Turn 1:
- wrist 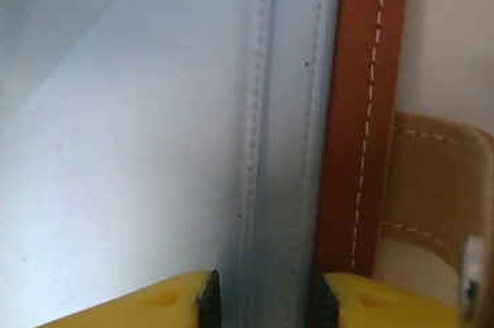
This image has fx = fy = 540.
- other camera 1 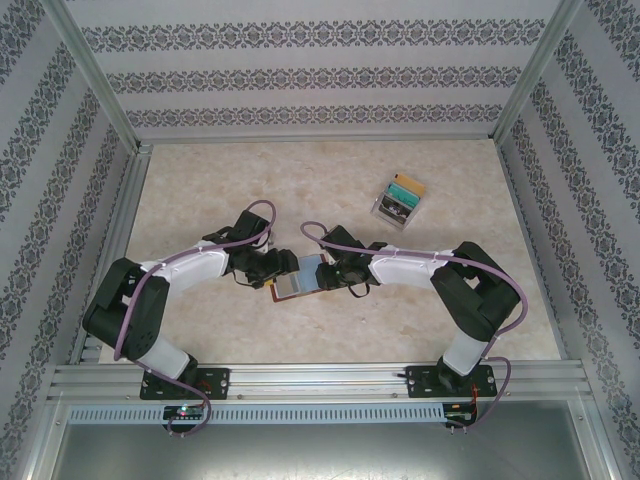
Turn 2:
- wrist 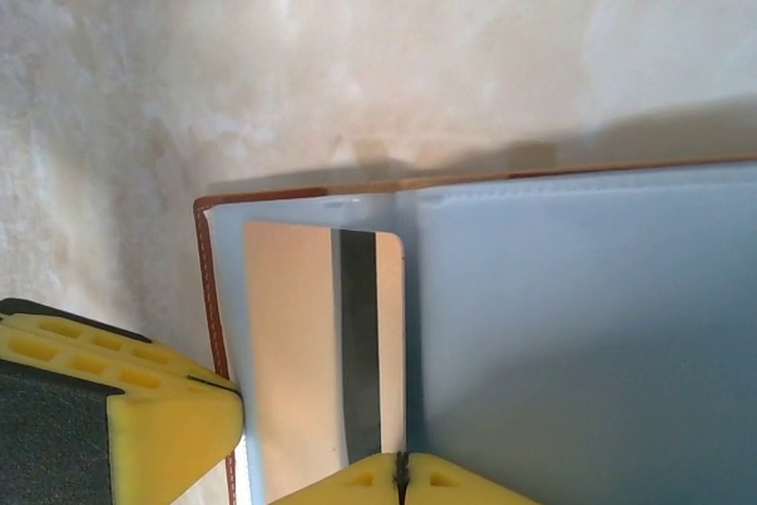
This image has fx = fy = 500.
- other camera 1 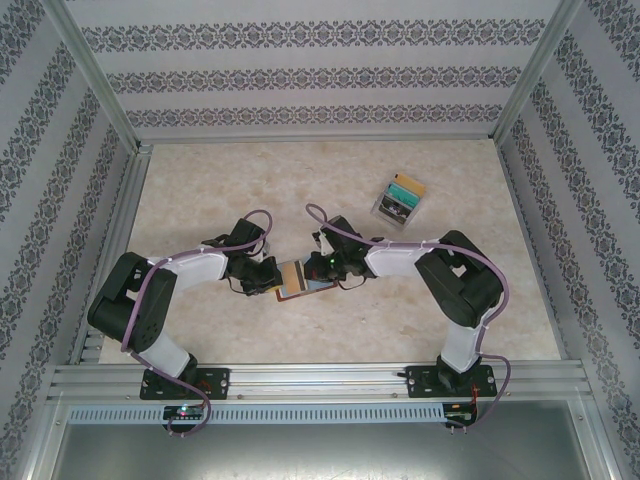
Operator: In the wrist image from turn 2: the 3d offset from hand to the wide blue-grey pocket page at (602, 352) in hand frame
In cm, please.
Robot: 2.7 cm right, 3.6 cm up, 1.1 cm back
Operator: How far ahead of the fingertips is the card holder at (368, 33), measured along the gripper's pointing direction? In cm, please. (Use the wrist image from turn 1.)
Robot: 1.1 cm
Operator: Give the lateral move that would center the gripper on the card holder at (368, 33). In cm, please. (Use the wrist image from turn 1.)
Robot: 1.5 cm right
